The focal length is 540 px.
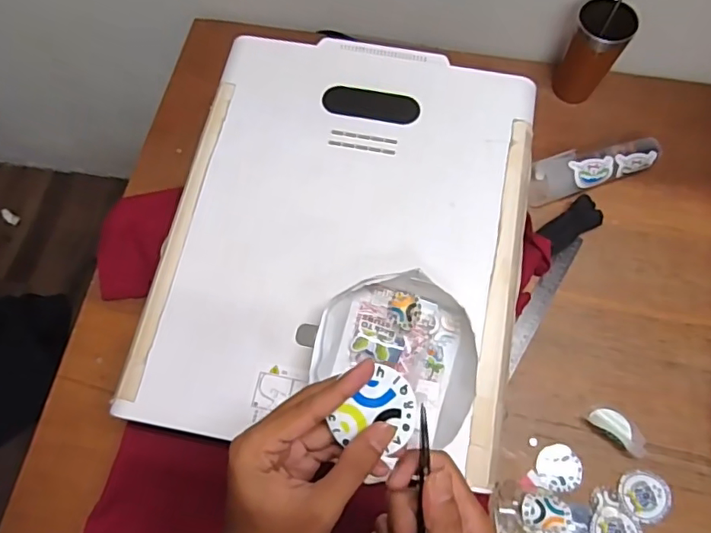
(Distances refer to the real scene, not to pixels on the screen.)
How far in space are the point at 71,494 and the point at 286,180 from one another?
47.1 centimetres

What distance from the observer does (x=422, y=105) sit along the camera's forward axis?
26.45 inches

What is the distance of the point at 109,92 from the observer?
183.4cm

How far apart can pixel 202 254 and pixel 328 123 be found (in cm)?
22.3

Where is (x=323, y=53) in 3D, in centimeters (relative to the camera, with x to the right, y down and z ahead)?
(-4.1, -27.9, 70.8)

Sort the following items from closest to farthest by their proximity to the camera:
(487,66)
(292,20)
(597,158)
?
(597,158)
(487,66)
(292,20)

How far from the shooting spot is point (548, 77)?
900mm

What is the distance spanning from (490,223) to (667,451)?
0.38m

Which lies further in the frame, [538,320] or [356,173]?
[538,320]

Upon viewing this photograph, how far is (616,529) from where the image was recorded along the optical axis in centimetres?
65.7

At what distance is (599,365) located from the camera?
0.73 m

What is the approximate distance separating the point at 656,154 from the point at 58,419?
0.91 meters

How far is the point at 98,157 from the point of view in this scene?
75.70 inches

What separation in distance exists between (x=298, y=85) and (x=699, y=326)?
63.6 centimetres

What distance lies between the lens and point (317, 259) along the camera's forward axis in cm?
61.2

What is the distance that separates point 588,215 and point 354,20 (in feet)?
2.08

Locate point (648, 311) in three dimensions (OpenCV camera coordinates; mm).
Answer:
(413, 64, 758)

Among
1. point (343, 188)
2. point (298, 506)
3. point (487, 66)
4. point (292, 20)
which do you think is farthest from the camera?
point (292, 20)

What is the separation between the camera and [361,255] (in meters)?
0.61

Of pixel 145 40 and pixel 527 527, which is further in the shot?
pixel 145 40

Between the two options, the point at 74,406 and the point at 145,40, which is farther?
the point at 145,40

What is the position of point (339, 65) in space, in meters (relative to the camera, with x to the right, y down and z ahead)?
(-0.020, -0.261, 0.700)

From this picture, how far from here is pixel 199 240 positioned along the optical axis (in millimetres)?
623
